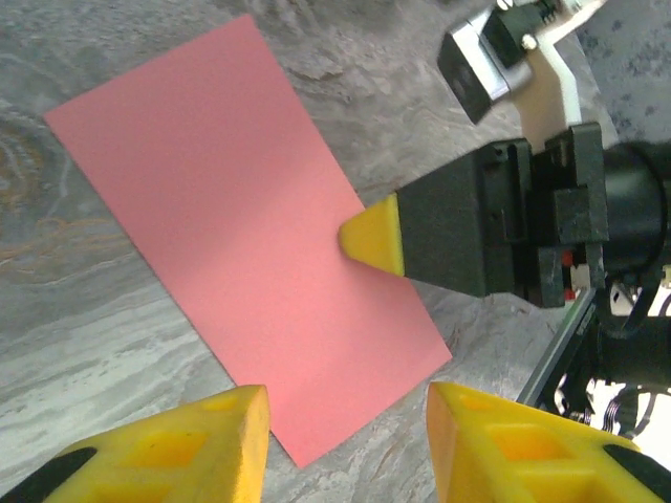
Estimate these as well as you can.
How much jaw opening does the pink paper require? A gripper closing on the pink paper needs an opening of about 4.2 in.
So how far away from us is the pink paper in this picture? The camera depth at the pink paper is 7.8 in.
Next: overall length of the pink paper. The maximum extent of the pink paper is roughly 8.4 in.
